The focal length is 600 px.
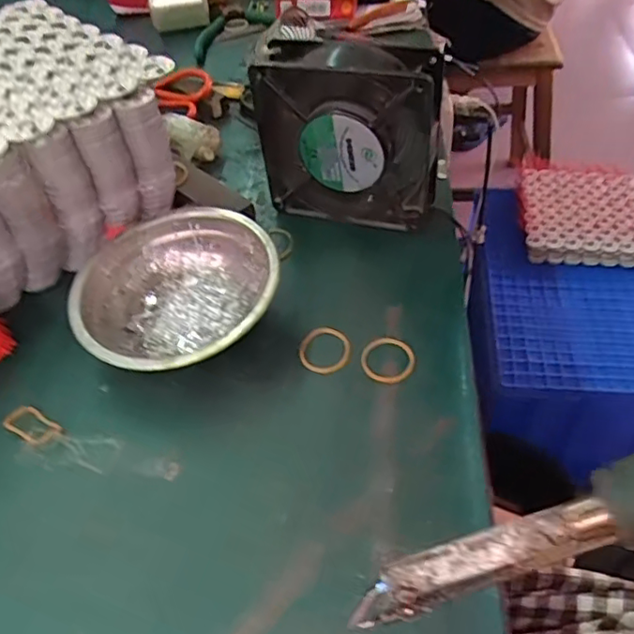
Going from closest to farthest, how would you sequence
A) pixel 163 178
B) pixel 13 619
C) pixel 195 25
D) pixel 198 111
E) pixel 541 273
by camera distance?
pixel 13 619
pixel 163 178
pixel 198 111
pixel 195 25
pixel 541 273

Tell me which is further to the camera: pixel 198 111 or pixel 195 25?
pixel 195 25

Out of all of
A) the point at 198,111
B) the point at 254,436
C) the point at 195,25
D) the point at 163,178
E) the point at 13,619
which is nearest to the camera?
the point at 13,619

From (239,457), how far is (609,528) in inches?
7.27

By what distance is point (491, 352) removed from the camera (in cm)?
94.4

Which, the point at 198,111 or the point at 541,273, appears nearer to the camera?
the point at 198,111

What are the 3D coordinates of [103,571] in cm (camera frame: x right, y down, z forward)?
(-10.3, 12.2, 28.6)

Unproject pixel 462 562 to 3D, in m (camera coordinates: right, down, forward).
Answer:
(0.053, 0.089, 0.216)

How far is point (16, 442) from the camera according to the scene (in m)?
0.342

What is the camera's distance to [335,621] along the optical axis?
10.45 inches

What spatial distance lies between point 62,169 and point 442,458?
0.965ft

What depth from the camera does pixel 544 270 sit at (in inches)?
42.01

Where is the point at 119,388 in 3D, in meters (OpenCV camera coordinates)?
(-0.120, 0.044, 0.363)

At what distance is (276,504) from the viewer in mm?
299

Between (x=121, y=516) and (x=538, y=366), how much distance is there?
30.10 inches

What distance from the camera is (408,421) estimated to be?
1.091 ft

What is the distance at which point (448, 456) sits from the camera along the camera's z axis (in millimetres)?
313

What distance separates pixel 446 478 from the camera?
0.999ft

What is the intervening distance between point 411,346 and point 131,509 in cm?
18.6

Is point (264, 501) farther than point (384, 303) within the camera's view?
No

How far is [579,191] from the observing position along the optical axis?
44.17 inches

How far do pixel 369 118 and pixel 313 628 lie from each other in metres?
0.294

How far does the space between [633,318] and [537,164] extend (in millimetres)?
347
